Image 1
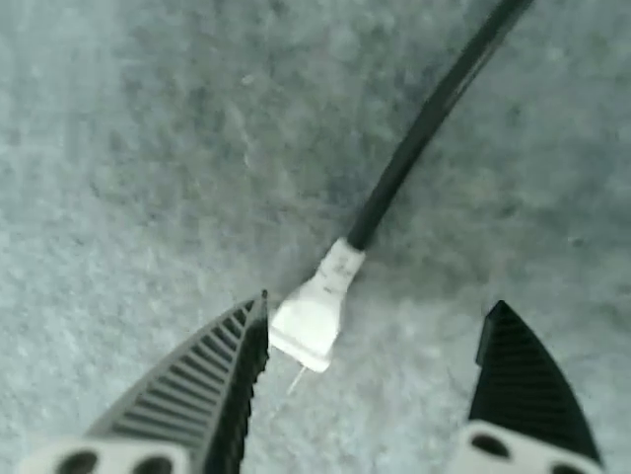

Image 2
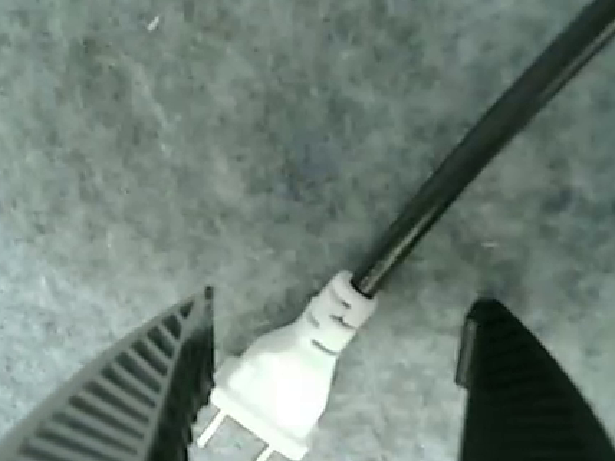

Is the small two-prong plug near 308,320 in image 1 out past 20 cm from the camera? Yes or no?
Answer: no
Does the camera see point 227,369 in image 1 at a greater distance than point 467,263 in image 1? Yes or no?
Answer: no
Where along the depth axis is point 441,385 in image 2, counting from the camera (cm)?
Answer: Maybe 12.9 cm.
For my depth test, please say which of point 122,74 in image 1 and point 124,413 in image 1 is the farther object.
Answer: Point 122,74 in image 1 is deeper.
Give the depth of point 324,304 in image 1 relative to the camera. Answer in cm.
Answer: Roughly 13.6 cm.
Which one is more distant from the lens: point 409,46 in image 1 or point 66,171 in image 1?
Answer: I'd go with point 66,171 in image 1.
